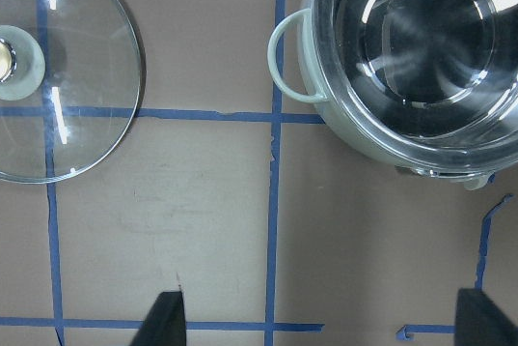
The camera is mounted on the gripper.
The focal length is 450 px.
If I want the fingers aimed exactly at the pot located at <445, 69>, how do I shift them without going forward? Answer in centimetres.
=> The lateral and vertical move bringing the gripper in line with the pot located at <445, 69> is 13 centimeters right and 10 centimeters up.
Can you tell how far the pot located at <445, 69> is from the camera? Answer in centimetres.
=> The pot located at <445, 69> lies at roughly 43 centimeters from the camera.
